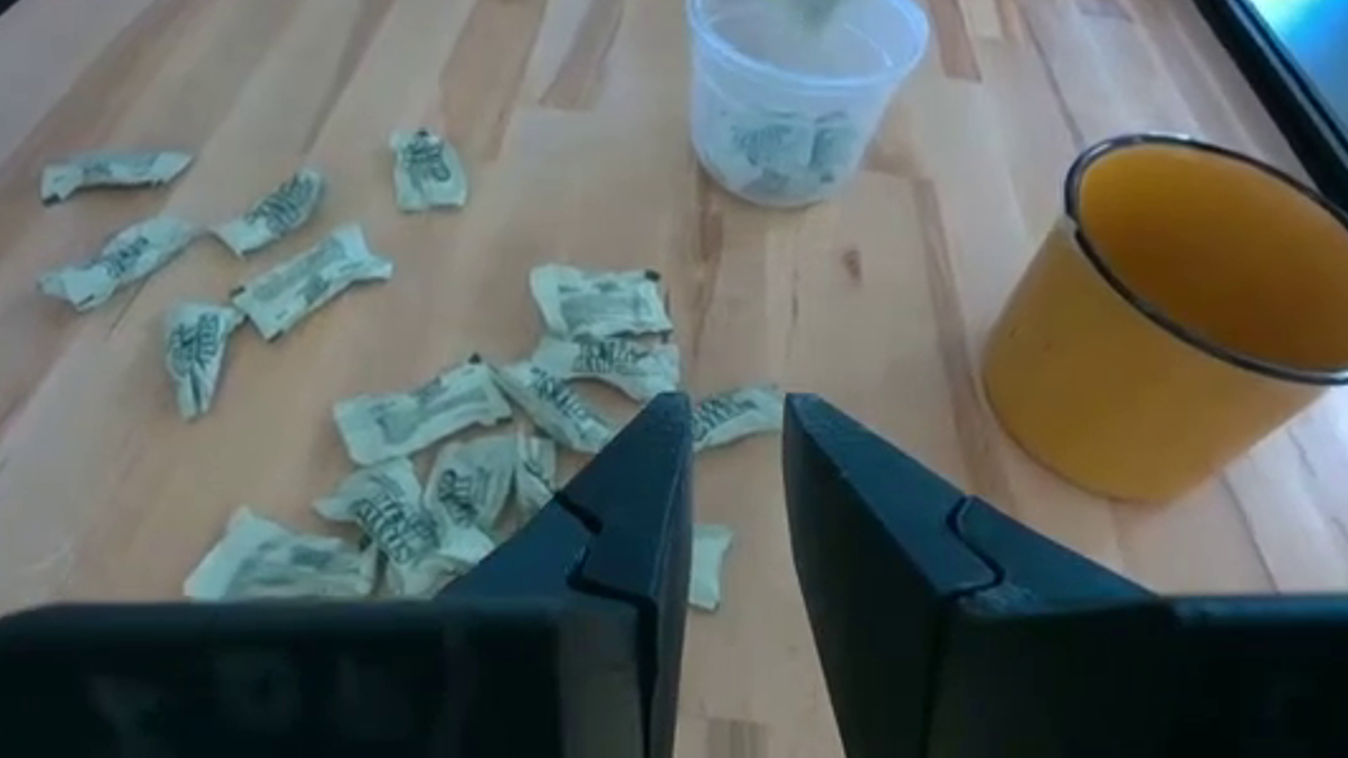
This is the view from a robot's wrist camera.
What depth would a depth sensor at the camera report for the amber cup @ 1207,300? (Unit: inches) Answer: 12.9
Measure longest side of the amber cup @ 1207,300. (Unit: inches) Answer: 5.2
